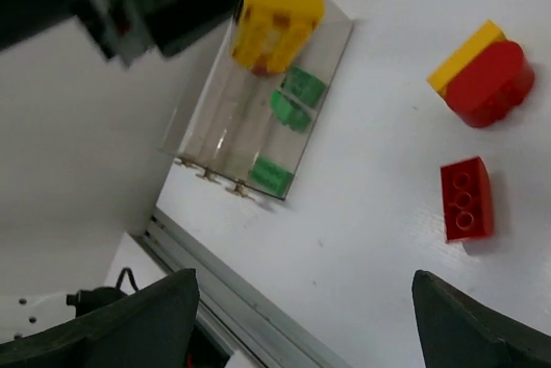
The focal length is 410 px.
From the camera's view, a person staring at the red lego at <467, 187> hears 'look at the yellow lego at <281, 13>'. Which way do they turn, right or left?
Left
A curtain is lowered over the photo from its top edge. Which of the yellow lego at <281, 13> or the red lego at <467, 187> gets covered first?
The yellow lego
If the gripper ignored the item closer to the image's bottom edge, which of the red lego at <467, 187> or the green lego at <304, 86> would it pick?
The green lego
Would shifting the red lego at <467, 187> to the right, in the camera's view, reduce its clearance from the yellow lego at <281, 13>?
No
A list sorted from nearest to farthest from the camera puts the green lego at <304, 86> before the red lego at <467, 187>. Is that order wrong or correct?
Wrong
